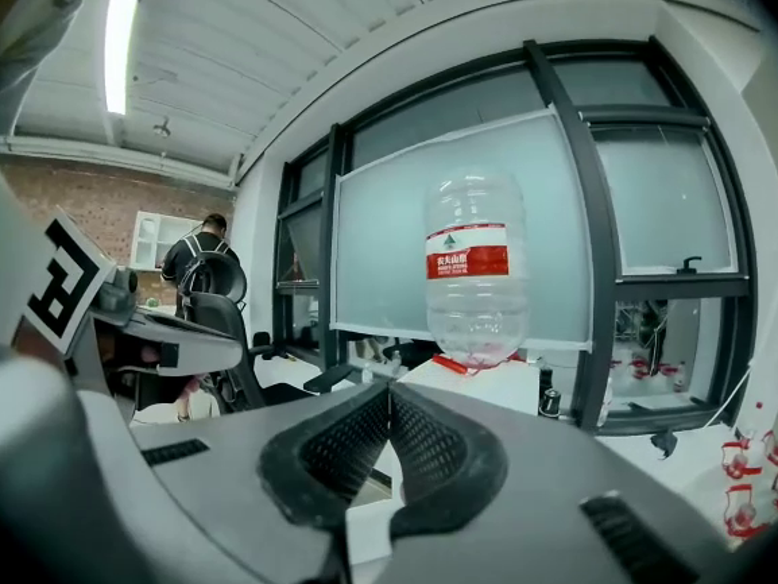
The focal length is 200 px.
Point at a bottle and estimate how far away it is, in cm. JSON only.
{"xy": [472, 281], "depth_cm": 35.9}
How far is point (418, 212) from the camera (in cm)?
115.3
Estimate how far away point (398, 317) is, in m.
1.218
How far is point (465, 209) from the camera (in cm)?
37.5
